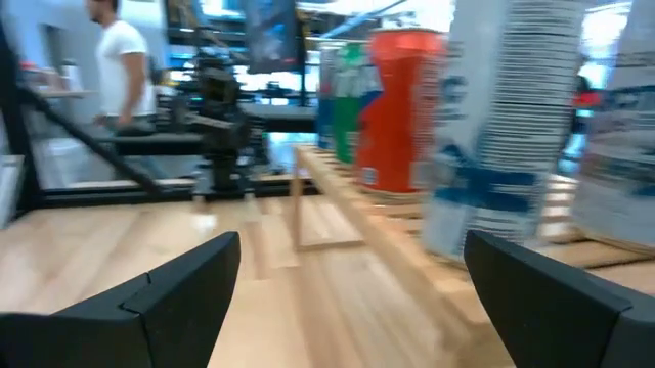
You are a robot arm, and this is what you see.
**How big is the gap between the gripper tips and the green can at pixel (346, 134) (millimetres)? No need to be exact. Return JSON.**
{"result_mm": 234}

